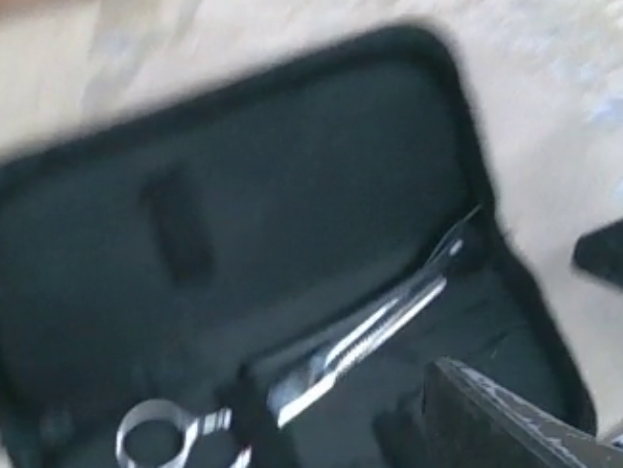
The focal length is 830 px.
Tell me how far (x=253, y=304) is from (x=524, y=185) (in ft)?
0.448

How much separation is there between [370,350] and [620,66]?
191 mm

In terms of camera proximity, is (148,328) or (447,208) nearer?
(148,328)

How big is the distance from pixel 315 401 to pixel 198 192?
9.0 centimetres

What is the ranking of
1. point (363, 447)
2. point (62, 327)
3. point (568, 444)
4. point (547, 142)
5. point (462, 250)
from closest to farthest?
point (568, 444) → point (62, 327) → point (363, 447) → point (462, 250) → point (547, 142)

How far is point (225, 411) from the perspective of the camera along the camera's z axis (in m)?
0.301

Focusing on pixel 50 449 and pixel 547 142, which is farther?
pixel 547 142

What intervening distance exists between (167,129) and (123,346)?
80mm

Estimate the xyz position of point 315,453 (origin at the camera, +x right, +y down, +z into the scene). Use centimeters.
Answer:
(0.0, 8.1, 30.6)

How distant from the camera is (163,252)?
0.952ft

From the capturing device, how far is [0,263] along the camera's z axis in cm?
26.5

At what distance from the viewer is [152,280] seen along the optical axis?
29.1 centimetres

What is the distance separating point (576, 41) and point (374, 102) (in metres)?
0.135

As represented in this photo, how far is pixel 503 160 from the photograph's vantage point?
14.68 inches

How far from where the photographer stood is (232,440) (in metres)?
0.298

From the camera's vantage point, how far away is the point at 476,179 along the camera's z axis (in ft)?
1.137

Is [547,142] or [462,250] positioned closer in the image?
[462,250]

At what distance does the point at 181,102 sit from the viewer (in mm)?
283

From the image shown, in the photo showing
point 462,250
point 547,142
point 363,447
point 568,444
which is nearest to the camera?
point 568,444

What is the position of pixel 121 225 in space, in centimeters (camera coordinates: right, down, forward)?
(-6.7, -0.3, 28.2)

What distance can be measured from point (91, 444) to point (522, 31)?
266 millimetres

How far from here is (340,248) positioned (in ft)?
1.083

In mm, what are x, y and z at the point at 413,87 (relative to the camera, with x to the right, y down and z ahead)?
(38, -56, 323)
